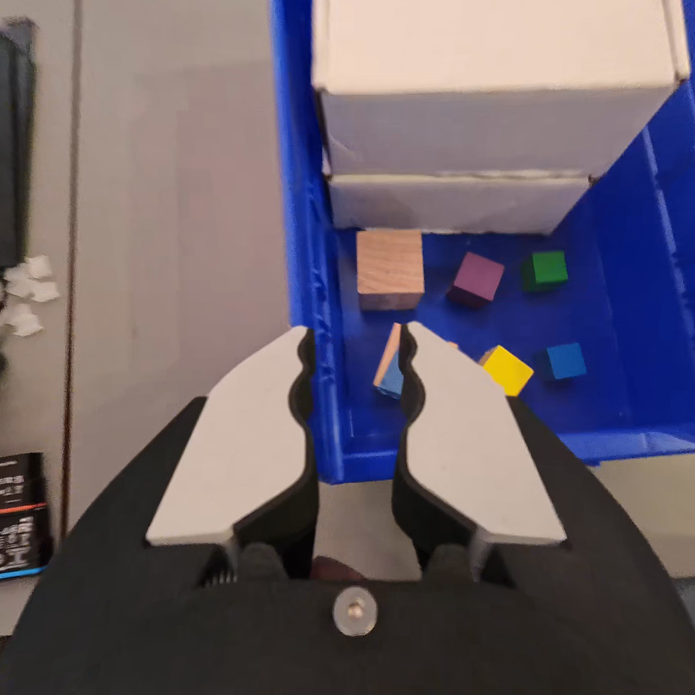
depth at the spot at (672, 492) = 223 millimetres
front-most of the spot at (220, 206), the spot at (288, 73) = The spot at (288, 73)
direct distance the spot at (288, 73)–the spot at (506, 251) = 172 millimetres
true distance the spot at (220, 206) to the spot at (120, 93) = 128 millimetres
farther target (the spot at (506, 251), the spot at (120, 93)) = The spot at (120, 93)
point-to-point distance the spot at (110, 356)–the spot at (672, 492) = 387 millimetres
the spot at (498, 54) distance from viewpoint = 158 millimetres
